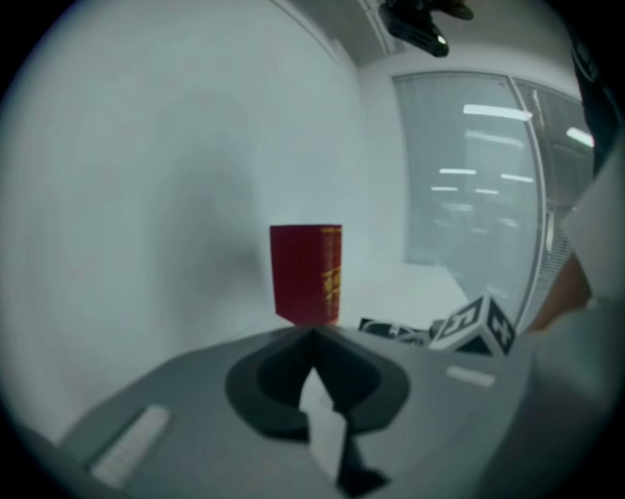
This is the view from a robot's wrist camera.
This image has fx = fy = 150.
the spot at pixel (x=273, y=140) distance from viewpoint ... 368 millimetres
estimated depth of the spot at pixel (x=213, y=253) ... 284 millimetres
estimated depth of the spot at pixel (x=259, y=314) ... 393 millimetres
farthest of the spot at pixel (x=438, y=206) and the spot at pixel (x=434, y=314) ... the spot at pixel (x=438, y=206)
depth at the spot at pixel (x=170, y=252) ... 213 millimetres
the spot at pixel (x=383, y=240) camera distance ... 1092 millimetres
